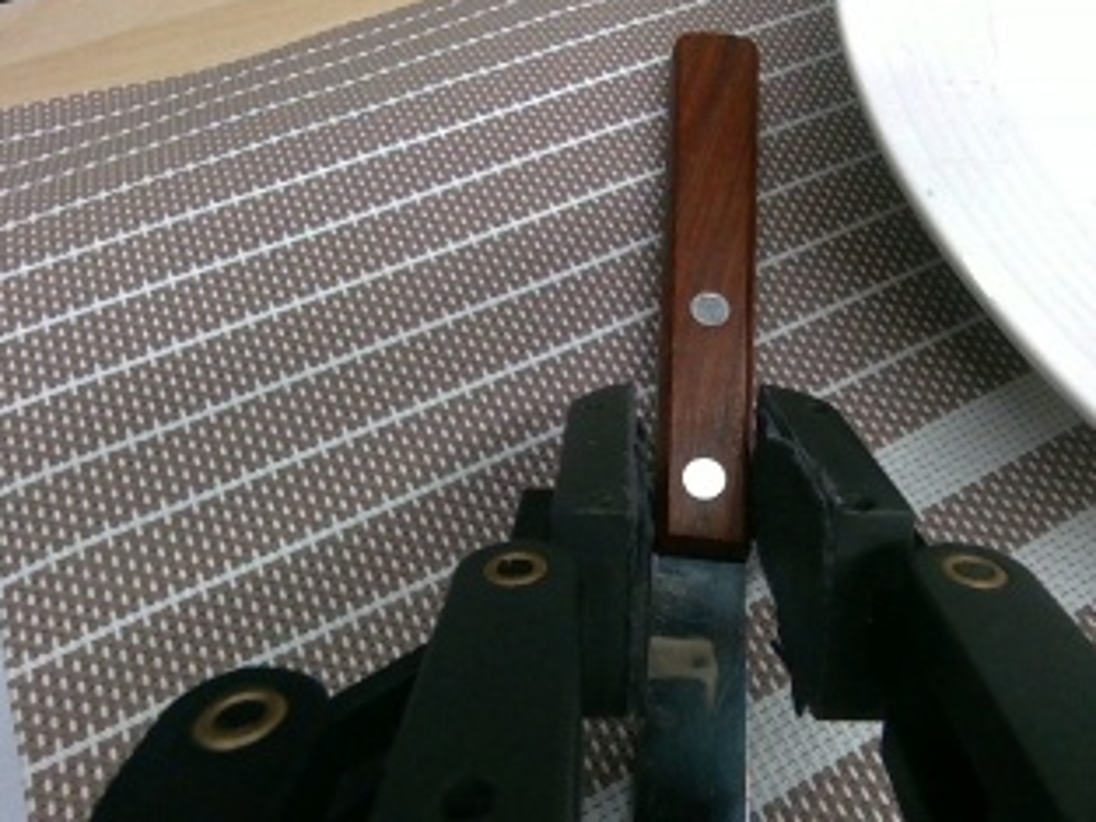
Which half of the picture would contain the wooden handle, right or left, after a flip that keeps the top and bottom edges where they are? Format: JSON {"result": "left"}
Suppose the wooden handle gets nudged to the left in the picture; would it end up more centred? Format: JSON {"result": "yes"}
